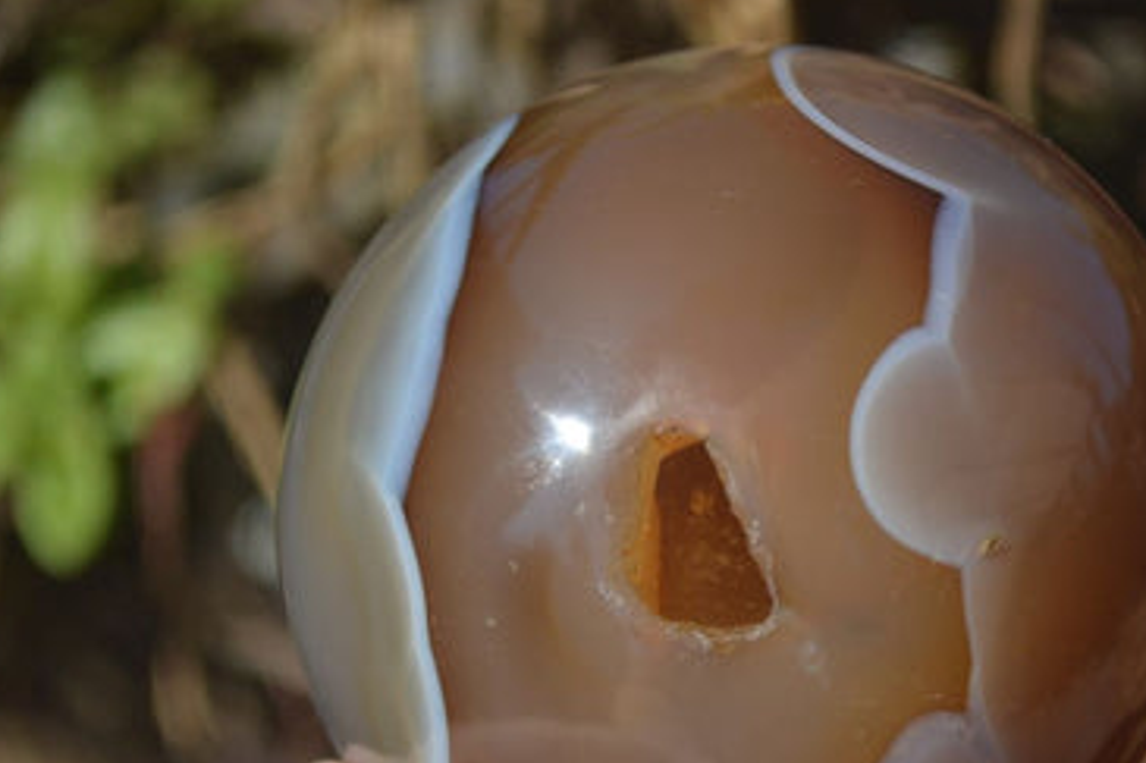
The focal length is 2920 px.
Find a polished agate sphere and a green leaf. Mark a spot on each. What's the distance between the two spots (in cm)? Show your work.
Polished agate sphere: pixel (751, 510), depth ~ 23.3 cm
Green leaf: pixel (158, 340), depth ~ 34.2 cm
Gap in the image plane ~ 7.5 cm
Depth gap = 34.2 - 23.3 = 10.9 cm
Distance = sqrt(gap in the image plane**2 + depth gap**2) = sqrt(7.5**2 + 10.9**2) = 13.2 cm
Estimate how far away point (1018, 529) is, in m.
0.235
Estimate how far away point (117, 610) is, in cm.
42.2
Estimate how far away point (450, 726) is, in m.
0.243
